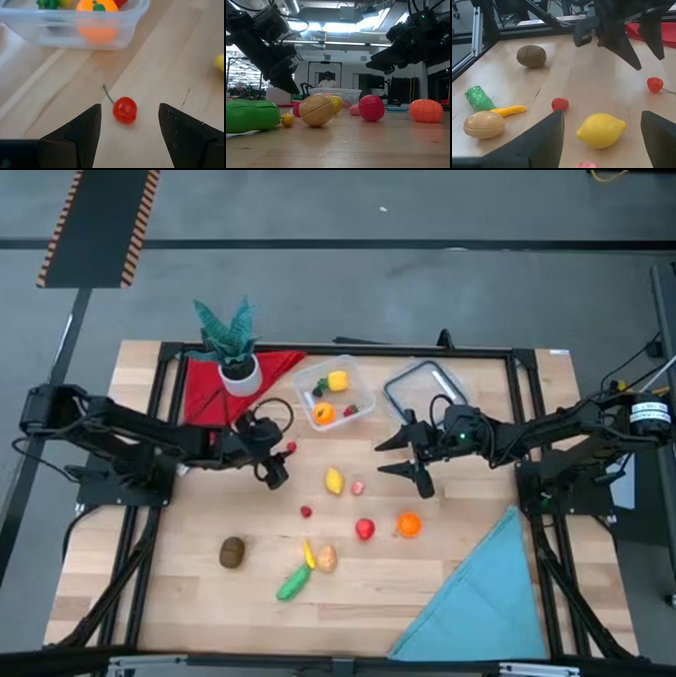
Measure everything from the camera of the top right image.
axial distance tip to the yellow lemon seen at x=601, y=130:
10 cm
